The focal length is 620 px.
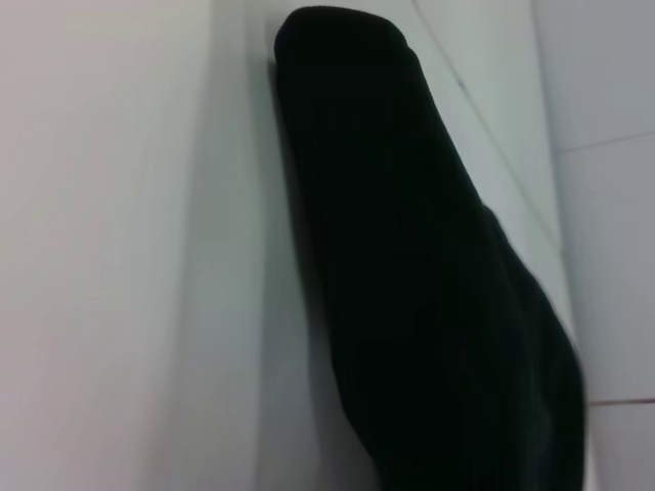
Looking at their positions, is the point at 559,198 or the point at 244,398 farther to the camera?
the point at 559,198

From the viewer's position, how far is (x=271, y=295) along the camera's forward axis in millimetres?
216

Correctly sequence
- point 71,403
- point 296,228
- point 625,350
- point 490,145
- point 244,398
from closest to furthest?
point 71,403, point 244,398, point 296,228, point 490,145, point 625,350

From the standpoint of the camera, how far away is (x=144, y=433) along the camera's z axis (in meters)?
0.157

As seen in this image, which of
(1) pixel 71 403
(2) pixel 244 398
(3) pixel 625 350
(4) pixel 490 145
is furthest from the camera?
(3) pixel 625 350

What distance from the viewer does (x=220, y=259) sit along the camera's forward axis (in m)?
0.194

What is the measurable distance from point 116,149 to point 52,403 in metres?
0.066

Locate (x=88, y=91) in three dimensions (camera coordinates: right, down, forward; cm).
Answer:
(-5.9, -4.0, 15.9)

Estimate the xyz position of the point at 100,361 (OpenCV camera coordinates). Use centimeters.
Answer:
(-5.2, 2.7, 14.9)

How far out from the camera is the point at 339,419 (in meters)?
0.241

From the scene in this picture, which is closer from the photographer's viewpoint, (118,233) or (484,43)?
(118,233)

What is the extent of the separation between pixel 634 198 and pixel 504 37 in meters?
0.311

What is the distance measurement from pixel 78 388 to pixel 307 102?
0.142 m

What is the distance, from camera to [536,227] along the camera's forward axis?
2.363 ft

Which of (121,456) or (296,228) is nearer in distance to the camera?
(121,456)

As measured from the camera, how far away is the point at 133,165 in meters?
0.169

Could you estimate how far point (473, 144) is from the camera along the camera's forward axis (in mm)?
507

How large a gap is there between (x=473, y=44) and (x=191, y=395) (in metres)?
0.484

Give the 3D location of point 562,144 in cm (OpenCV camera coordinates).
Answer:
(35.7, -15.4, 92.9)

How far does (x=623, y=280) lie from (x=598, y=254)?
4.9cm

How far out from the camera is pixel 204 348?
0.593 feet

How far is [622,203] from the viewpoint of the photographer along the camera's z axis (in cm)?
86.1
